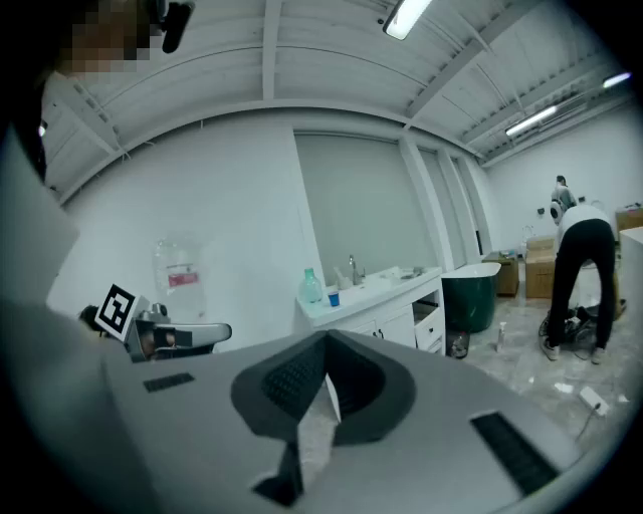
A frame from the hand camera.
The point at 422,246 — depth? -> 1808 millimetres
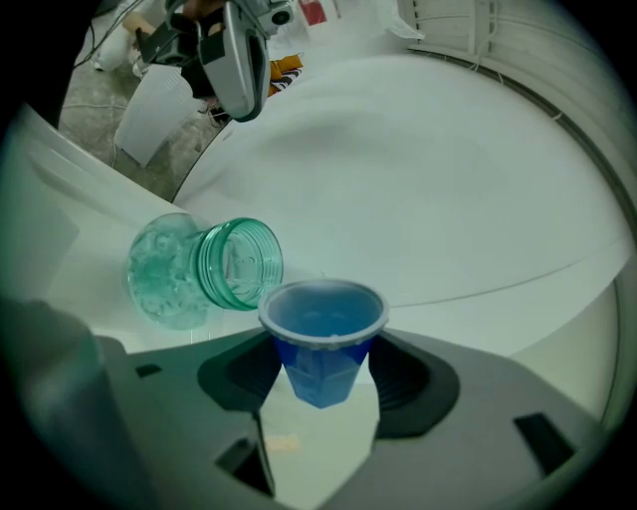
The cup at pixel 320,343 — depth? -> 59 millimetres
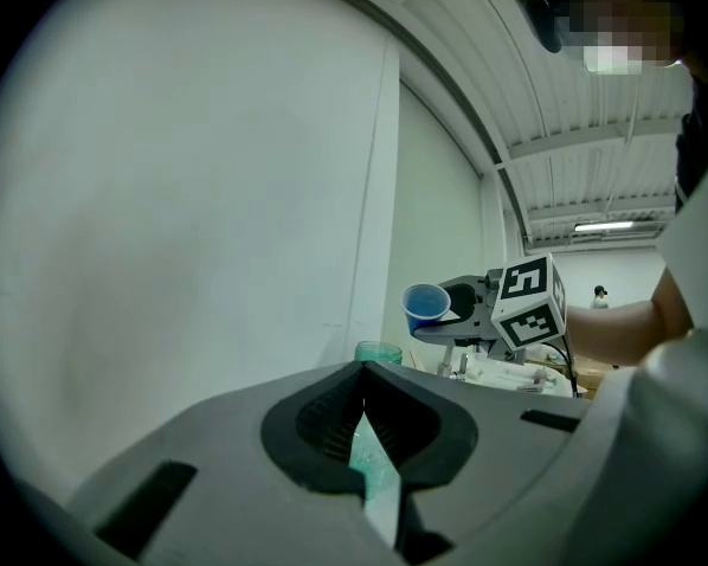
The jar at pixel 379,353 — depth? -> 216 millimetres
